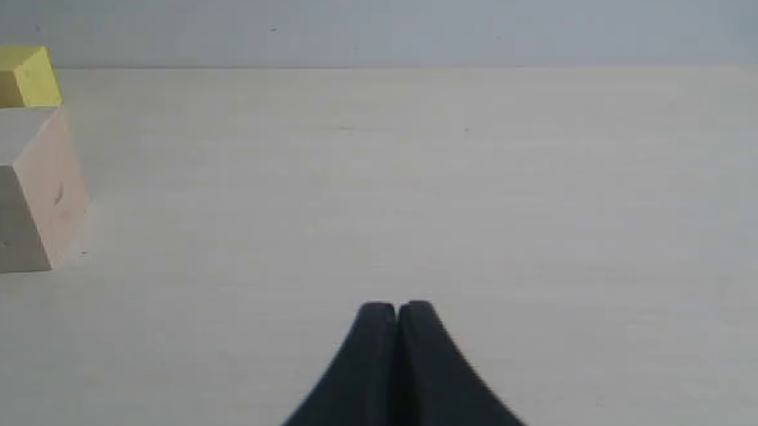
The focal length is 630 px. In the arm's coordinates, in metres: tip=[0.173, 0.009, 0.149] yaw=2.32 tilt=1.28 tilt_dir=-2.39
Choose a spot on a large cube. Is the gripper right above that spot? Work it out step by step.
Large cube: pixel (27, 188)
Going straight down, the gripper lands: below the picture
Gap right in the picture ≈ -0.215 m
Gap up in the picture ≈ 0.225 m
Picture right, in the arm's axes = (cos(yaw), sin(yaw)) = (cos(2.32), sin(2.32)) = (-0.681, 0.732)
Picture up, in the arm's axes = (-sin(yaw), cos(yaw)) = (-0.732, -0.681)
Move = gap right × picture right + gap up × picture up = -0.215 × (-0.681, 0.732) + 0.225 × (-0.732, -0.681) = (-0.018, -0.311) m
Target = tip + move = (0.173, 0.009) + (-0.018, -0.311) = (0.155, -0.302) m
Length of the move = √((-0.018)² + (-0.311)²) = 0.312 m
Lined up (within 0.02 m)? 0.312 ≥ 0.02, so no
